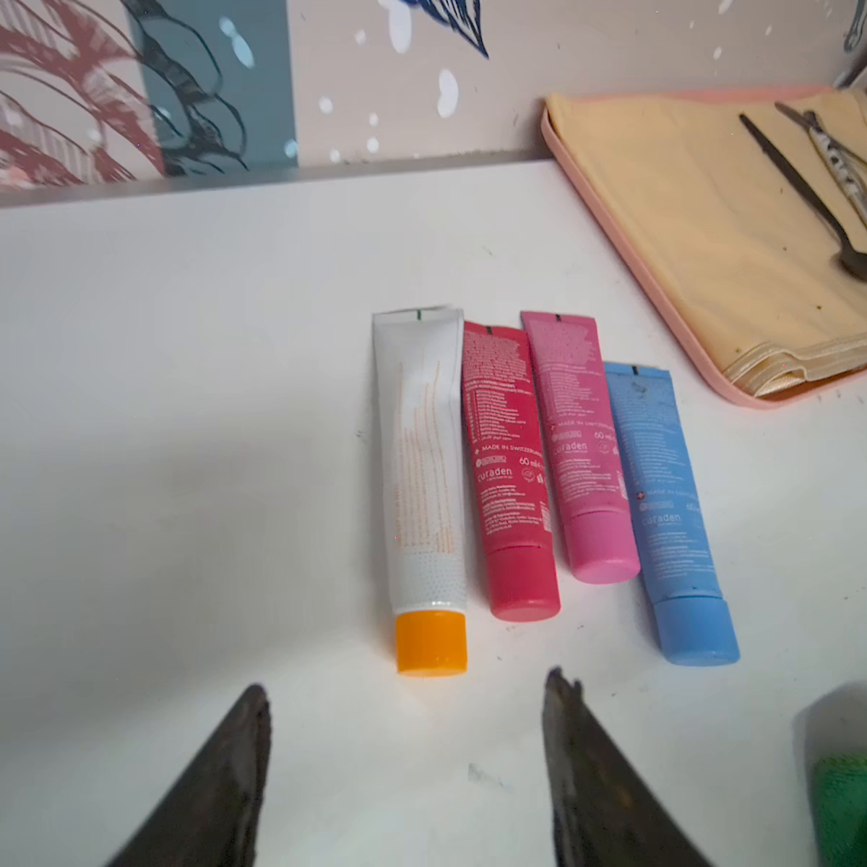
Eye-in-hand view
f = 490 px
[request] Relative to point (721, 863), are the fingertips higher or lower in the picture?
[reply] In the picture, the fingertips appear higher than point (721, 863).
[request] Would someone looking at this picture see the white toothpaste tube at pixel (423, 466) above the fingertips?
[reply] Yes.
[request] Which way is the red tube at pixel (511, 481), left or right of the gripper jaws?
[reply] Hmm, right.
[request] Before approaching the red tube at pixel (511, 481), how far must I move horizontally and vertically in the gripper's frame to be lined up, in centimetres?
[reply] You'd move 4.9 centimetres right and 3.1 centimetres down.
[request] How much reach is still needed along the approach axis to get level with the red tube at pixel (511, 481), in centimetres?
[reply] Close to 12.2 centimetres.
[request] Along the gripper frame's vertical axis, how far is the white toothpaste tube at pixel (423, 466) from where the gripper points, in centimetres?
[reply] Go 2.3 centimetres down.
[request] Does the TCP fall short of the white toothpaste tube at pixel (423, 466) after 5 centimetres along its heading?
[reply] Yes
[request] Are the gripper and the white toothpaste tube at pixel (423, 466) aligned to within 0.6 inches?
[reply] No
